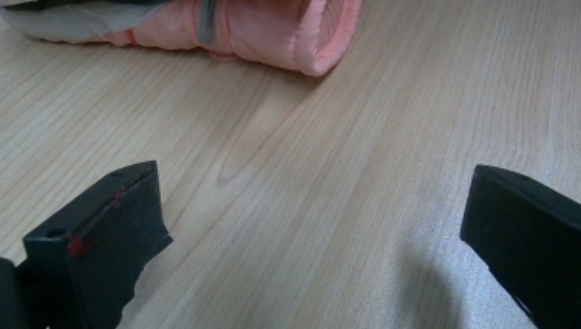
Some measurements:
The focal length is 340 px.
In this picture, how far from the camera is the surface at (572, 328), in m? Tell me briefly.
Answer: In this image, the depth of the surface at (572, 328) is roughly 0.062 m.
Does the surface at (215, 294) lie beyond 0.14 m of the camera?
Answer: No.
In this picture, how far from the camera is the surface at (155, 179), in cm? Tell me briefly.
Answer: The surface at (155, 179) lies at roughly 8.8 cm from the camera.
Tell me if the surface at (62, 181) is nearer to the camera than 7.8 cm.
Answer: No.
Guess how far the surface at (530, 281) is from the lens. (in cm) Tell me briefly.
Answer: The distance from the camera to the surface at (530, 281) is 7.1 cm.
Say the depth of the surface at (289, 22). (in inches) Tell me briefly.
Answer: The camera is separated from the surface at (289, 22) by 5.3 in.
